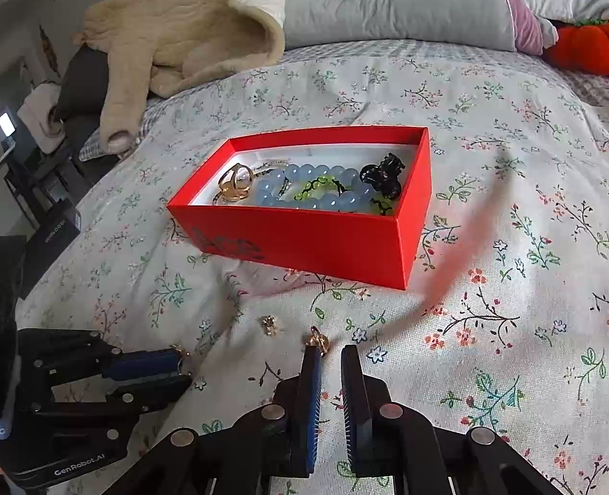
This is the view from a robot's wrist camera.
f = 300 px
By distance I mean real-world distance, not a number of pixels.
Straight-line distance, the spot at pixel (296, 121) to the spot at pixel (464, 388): 0.400m.
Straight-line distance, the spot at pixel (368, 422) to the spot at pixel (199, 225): 0.185m.
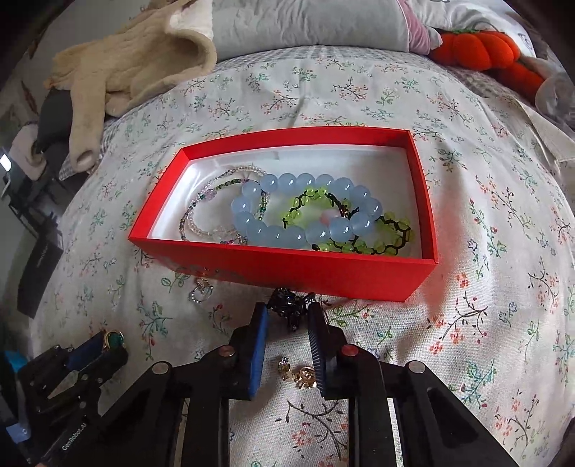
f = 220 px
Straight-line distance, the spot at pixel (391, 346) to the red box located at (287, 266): 0.077m.
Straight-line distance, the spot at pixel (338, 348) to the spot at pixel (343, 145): 0.121m.
